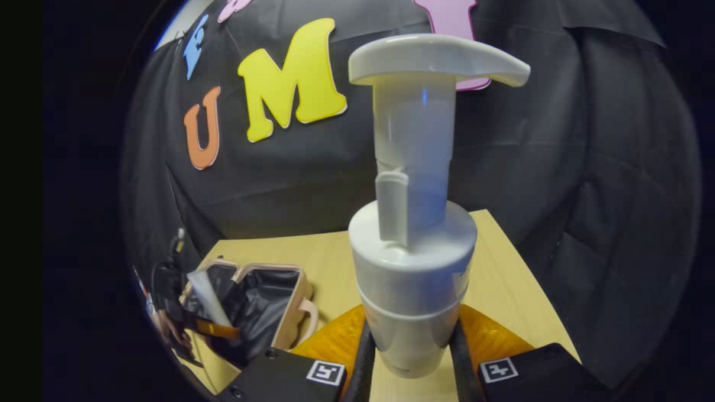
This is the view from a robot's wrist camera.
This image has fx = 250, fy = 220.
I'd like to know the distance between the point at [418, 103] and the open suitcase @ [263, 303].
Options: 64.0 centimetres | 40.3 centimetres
64.0 centimetres
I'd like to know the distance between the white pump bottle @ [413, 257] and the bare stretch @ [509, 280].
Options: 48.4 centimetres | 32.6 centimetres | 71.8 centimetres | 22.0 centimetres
48.4 centimetres
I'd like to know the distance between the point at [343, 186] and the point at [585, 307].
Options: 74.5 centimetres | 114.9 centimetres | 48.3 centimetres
114.9 centimetres
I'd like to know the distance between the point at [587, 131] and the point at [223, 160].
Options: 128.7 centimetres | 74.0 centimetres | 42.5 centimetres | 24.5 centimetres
128.7 centimetres
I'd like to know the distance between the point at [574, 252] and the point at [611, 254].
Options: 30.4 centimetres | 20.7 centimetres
20.7 centimetres
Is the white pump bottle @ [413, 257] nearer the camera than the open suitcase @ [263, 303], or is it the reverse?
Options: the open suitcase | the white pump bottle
the white pump bottle
